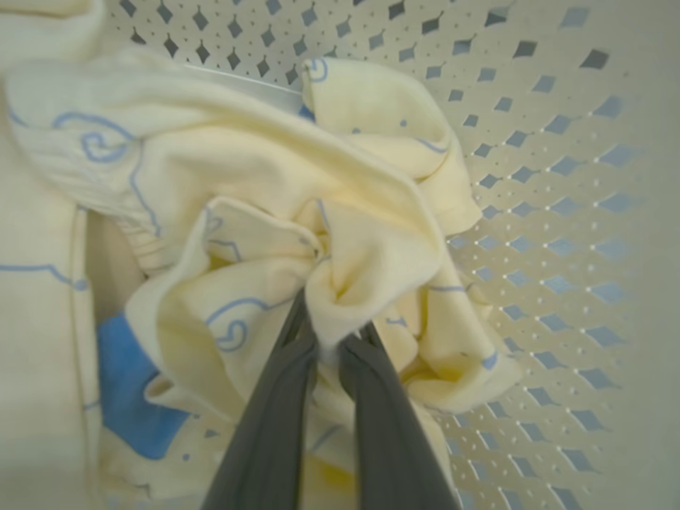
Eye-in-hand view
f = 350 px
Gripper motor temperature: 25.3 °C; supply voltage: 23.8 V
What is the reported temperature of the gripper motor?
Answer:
25.3 °C
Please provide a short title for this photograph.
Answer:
Gripper Holding Patterned Fabric
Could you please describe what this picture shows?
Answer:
A gripper with two dark fingers pinches pale yellow fabric with blue swirl patterns inside a light-coloured container with diamond-shaped perforations, where a piece of blue material is also visible.
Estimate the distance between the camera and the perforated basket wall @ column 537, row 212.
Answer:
12 cm.
